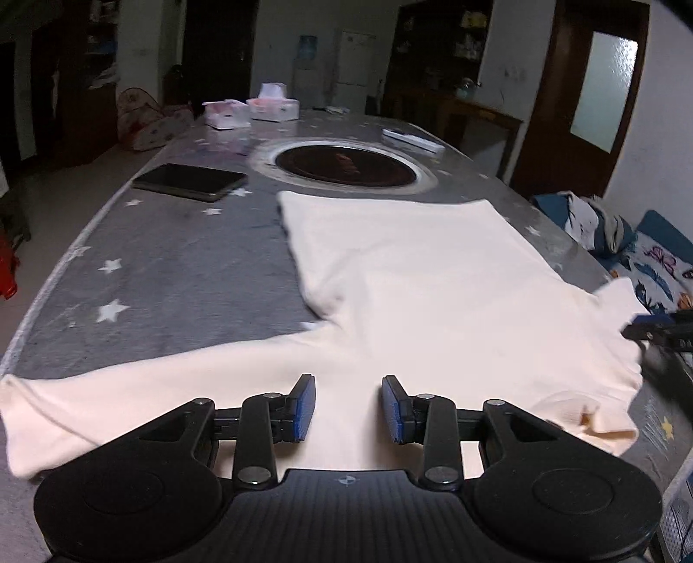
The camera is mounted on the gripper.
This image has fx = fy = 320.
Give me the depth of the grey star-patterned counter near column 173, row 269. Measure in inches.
9.2
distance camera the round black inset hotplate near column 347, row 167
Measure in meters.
0.482
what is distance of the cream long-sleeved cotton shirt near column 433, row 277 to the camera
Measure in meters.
0.262
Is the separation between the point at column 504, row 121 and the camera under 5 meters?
Yes
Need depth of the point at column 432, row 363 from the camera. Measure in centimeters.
19.0
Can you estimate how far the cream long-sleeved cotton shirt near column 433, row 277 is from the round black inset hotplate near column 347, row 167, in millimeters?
304
